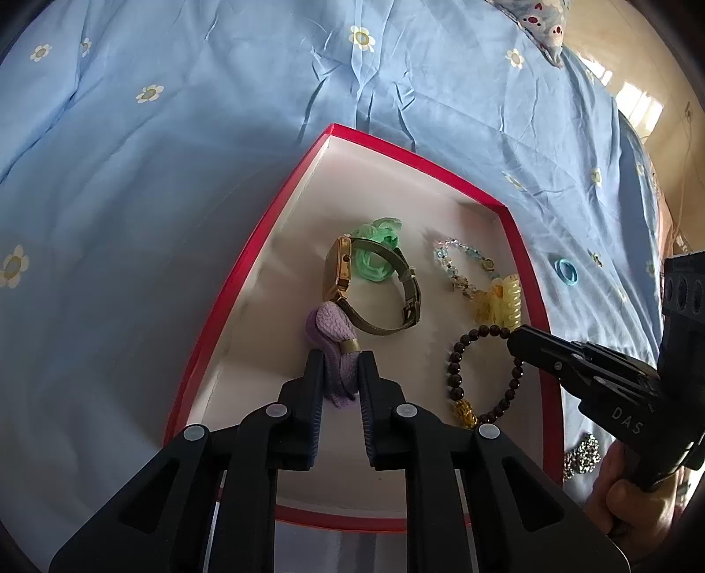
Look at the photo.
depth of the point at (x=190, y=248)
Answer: Depth: 149 mm.
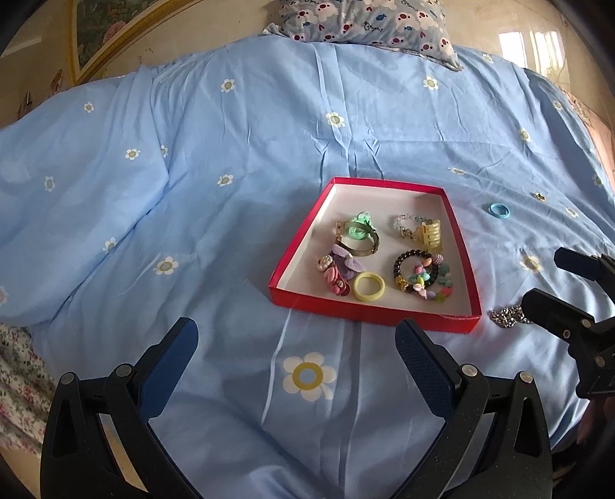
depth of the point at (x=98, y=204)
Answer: Depth: 447 mm.
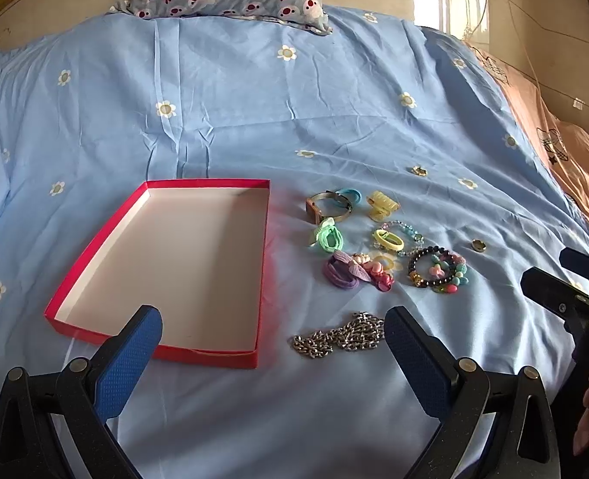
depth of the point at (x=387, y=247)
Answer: Depth: 291 mm.
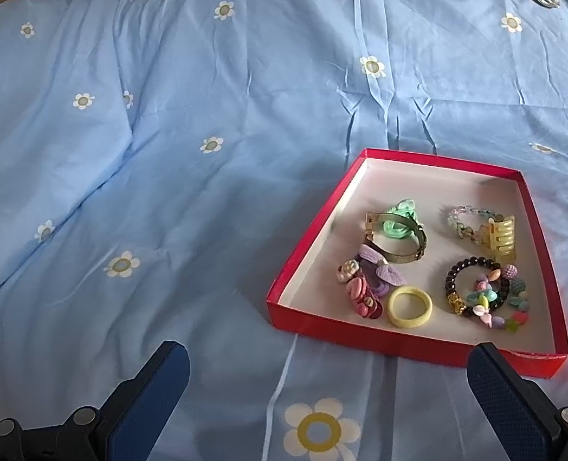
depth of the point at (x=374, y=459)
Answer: Depth: 147 mm.
